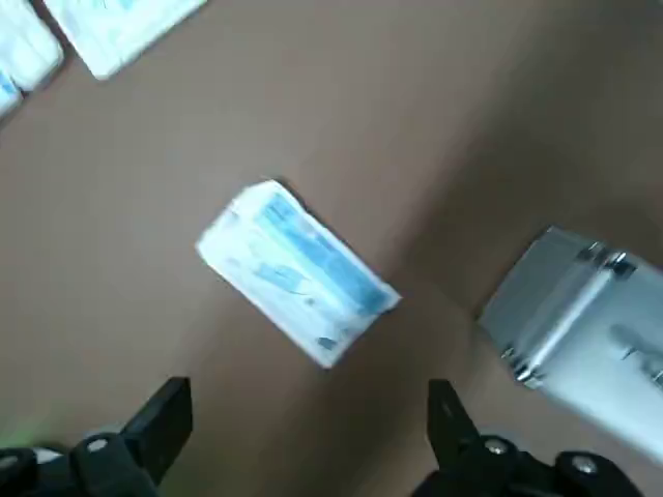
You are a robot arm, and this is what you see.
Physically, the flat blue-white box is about 0.24 m in length.
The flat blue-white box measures 0.14 m across.
